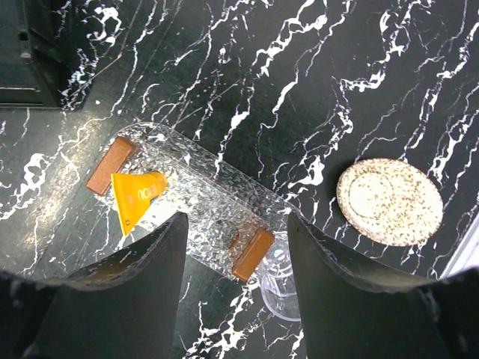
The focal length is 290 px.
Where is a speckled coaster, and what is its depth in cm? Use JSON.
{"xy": [388, 200], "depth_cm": 40.9}
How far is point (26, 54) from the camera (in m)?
0.26
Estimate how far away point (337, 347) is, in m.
0.08
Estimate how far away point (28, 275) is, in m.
0.36
